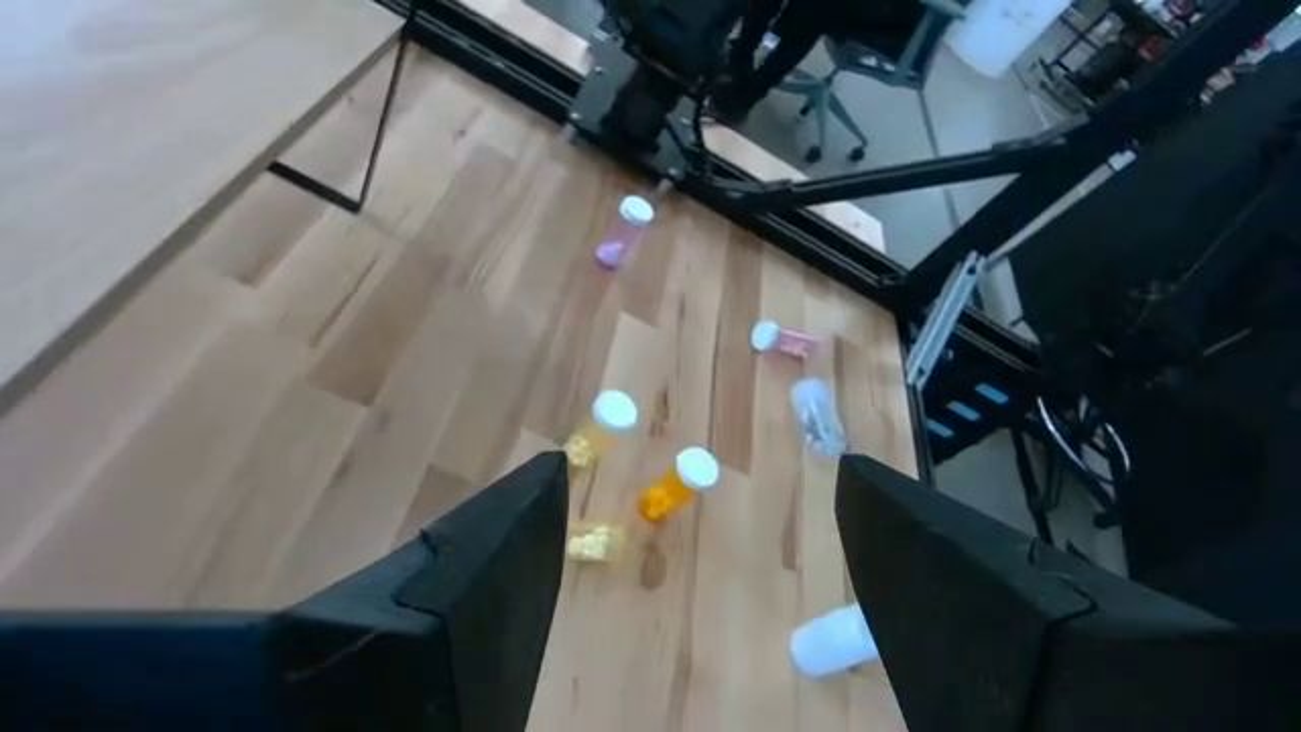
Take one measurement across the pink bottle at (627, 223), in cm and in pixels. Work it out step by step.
Real size ≈ 6.8 cm
Opposite edges: (602, 265), (643, 199)
Apparent size = sqrt((643 - 602)^2 + (265 - 199)^2) = 78 px
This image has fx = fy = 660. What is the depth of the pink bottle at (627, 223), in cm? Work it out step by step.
Distance from the camera = focal length * real size / apparent size = 660 * 6.8 / 78 = 57.5 cm
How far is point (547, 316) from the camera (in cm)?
50.0
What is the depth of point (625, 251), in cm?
58.0
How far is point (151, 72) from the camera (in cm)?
26.2
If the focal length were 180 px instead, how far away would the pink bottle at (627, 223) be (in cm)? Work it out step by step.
Distance from the camera = focal length * real size / apparent size = 180 * 6.8 / 78 = 15.7 cm
